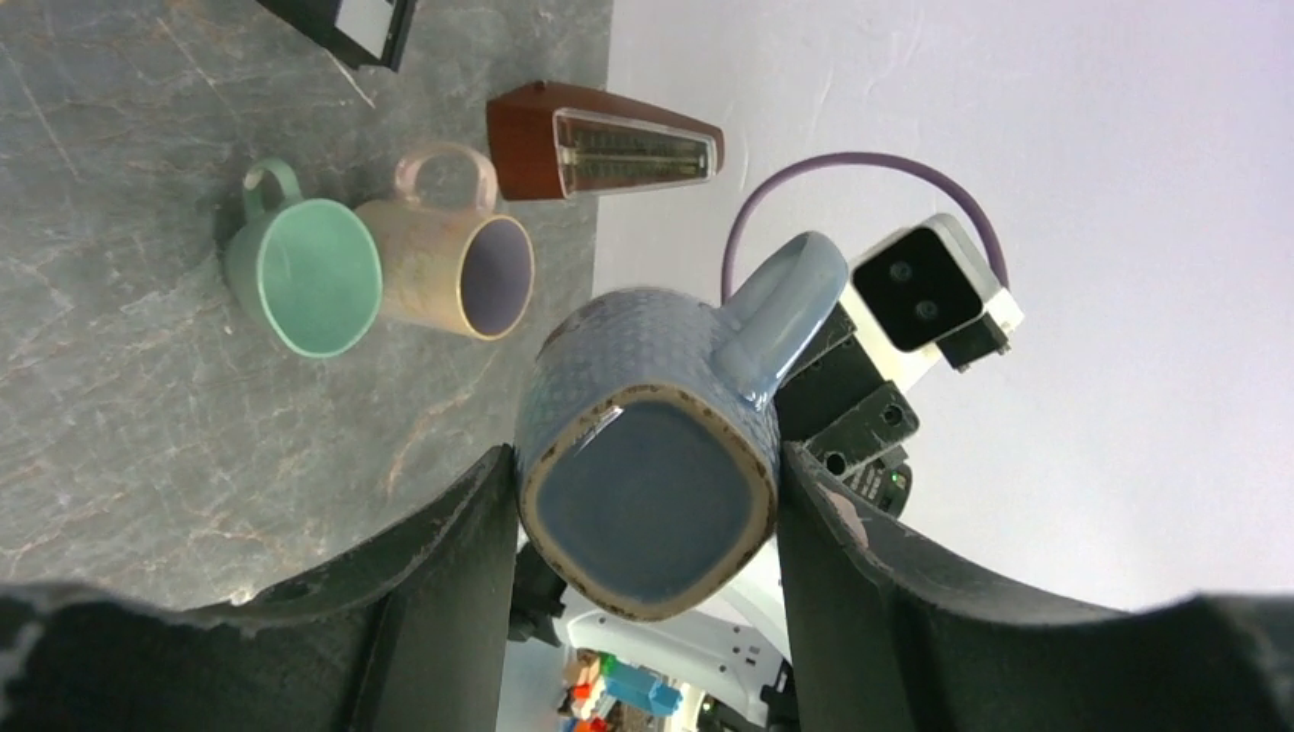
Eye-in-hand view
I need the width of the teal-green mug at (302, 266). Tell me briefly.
roughly 3.6 inches
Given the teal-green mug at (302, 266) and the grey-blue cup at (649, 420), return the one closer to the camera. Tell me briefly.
Pretty sure it's the grey-blue cup.
